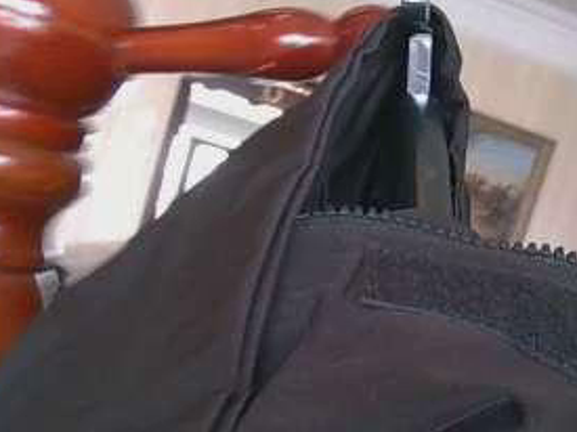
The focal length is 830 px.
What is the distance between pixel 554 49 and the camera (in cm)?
353.6

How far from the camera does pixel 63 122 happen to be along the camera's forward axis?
1.183 ft

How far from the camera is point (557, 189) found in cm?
353.1

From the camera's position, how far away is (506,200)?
350.9 cm

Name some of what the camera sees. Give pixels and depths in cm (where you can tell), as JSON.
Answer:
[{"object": "collar", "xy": [422, 279]}, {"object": "peg", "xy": [242, 45], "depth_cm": 34.9}, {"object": "clothes hanger", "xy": [26, 51]}]

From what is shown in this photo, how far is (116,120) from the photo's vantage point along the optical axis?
334.1 centimetres

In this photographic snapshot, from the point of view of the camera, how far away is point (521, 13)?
3521 millimetres

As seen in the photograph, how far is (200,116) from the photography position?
3.35 m
